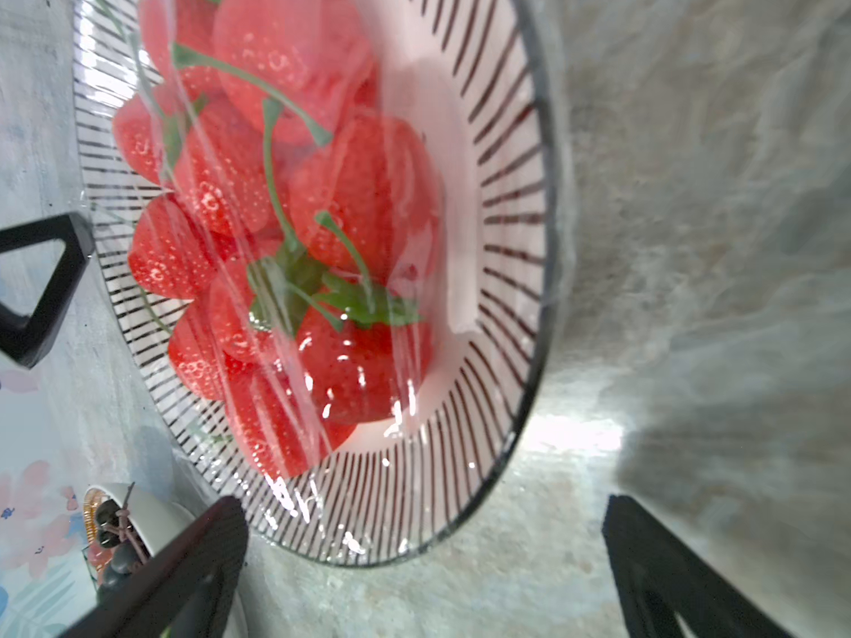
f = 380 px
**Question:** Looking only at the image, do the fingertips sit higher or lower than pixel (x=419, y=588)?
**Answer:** higher

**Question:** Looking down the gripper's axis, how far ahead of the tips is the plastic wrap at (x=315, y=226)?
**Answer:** approximately 3.5 cm

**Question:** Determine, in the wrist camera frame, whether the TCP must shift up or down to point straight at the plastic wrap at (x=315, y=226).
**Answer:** up

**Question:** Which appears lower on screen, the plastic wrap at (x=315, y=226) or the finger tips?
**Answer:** the finger tips

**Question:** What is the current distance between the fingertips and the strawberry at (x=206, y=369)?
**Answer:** approximately 9.3 cm

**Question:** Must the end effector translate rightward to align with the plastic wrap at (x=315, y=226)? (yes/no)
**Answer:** no

